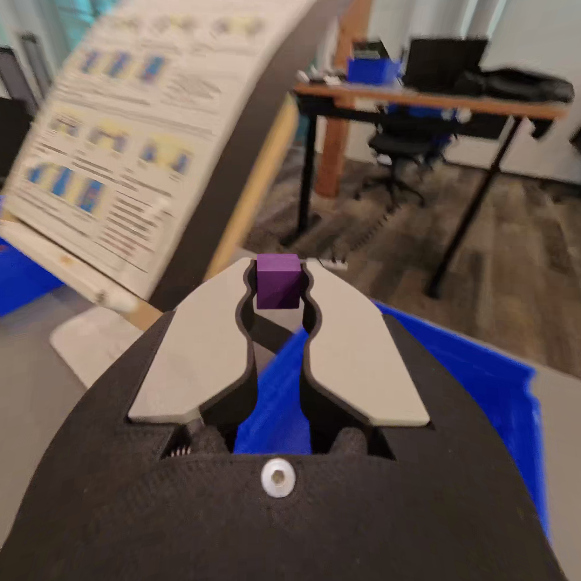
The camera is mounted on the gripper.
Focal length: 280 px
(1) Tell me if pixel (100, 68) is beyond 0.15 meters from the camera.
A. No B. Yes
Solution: B. Yes
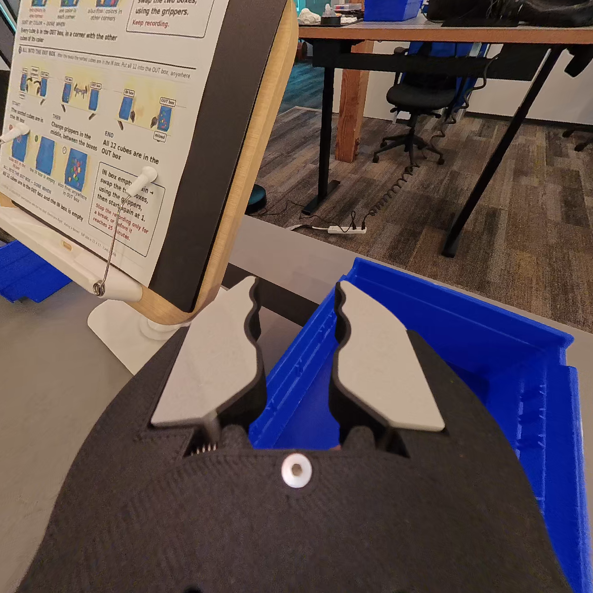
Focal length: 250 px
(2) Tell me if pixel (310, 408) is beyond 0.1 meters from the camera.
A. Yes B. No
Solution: A. Yes
